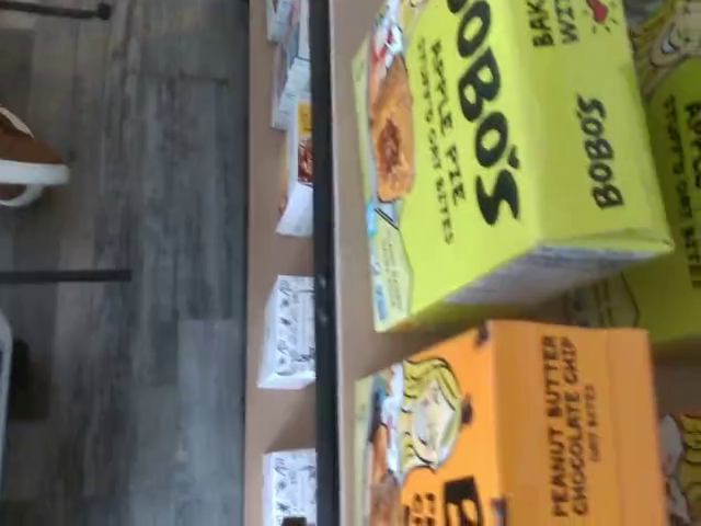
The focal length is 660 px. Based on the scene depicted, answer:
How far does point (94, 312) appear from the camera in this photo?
0.994 m

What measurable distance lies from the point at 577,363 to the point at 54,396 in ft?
3.029

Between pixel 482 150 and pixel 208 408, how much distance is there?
85.0 cm

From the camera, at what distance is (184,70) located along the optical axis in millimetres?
1147

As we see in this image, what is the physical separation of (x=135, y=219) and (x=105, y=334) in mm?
188

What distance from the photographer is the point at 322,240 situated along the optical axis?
0.376m

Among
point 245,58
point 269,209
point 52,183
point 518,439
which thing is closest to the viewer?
point 518,439

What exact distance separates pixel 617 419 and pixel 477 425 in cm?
3.9

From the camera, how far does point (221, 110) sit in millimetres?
1142

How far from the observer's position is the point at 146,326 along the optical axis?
100.6 cm

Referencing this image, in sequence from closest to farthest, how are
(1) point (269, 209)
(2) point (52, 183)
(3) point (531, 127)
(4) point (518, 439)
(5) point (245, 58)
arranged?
(4) point (518, 439) < (3) point (531, 127) < (2) point (52, 183) < (1) point (269, 209) < (5) point (245, 58)

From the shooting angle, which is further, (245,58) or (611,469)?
(245,58)

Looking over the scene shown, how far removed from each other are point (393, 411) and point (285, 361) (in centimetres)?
53.6

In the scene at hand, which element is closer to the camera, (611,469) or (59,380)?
(611,469)

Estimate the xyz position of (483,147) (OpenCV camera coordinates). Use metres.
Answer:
(0.041, -0.043, 0.221)

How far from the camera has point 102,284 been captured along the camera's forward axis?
3.311 feet

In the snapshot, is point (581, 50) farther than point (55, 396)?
No

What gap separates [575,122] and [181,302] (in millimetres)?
899

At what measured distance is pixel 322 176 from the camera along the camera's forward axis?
0.386 meters

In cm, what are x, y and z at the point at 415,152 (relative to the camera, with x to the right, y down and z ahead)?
(2.3, -5.1, 27.6)

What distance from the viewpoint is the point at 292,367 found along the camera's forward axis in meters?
0.778

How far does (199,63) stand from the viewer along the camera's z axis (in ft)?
3.801

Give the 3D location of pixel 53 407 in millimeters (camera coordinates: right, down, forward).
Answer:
(-436, 187, 945)
